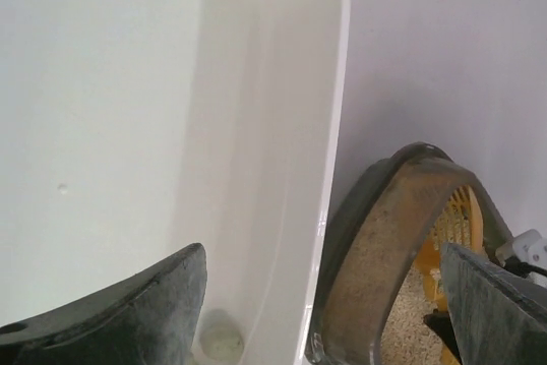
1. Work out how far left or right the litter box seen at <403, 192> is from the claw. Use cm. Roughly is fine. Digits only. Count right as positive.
7
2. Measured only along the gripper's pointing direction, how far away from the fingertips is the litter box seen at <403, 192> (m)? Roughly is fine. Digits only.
0.17
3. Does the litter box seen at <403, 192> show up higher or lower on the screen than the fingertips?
Higher
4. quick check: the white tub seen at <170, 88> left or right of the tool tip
left
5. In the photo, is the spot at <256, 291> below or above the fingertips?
Below
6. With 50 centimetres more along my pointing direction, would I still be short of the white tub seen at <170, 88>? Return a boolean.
False
